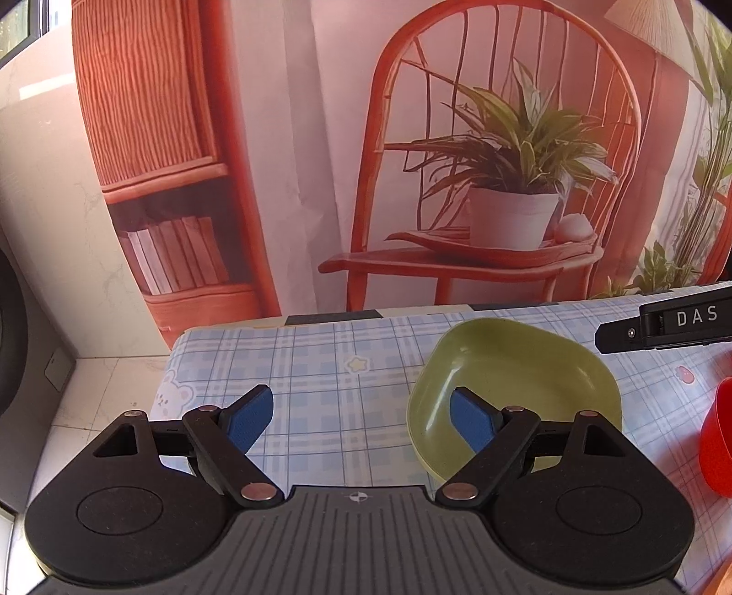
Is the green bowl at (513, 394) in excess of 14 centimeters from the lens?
yes
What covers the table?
The table is covered with a light blue and white checked cloth.
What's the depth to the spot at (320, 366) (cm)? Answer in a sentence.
The spot at (320, 366) appears at a camera distance of 24.1 centimeters.
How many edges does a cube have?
A cube has 12 edges.
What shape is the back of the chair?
A rounded arch
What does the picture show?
A black gripper with blue pads reaches over a table with a green dish on it, in front of a backdrop showing a chair, a potted plant and some books.
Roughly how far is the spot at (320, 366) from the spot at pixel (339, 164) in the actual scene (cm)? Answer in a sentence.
The Euclidean distance from the spot at (320, 366) to the spot at pixel (339, 164) measures 19.9 centimeters.
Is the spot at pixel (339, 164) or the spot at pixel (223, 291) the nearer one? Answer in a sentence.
Out of the spot at pixel (339, 164) and the spot at pixel (223, 291), closest to the camera is the spot at pixel (339, 164).
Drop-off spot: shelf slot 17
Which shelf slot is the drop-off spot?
The drop-off spot is shelf slot 17.
